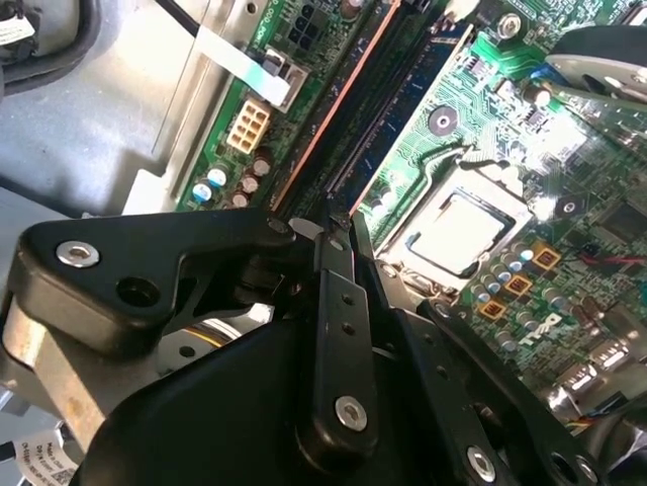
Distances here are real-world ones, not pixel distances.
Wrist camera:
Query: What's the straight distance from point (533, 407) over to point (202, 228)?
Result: 8.7 cm.
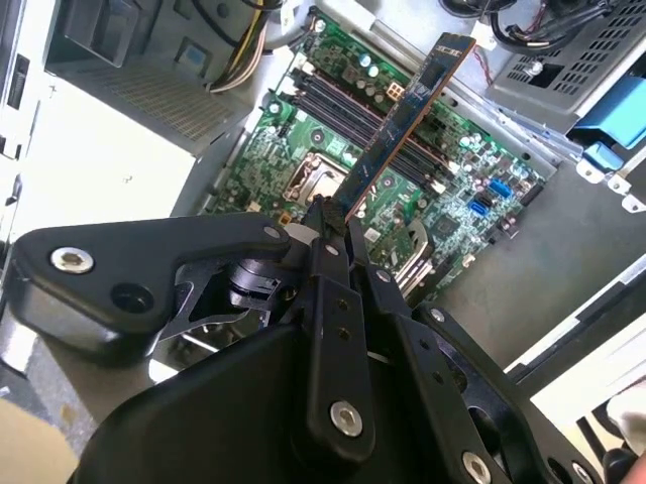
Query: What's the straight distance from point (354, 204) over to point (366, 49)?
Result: 21.0 cm.
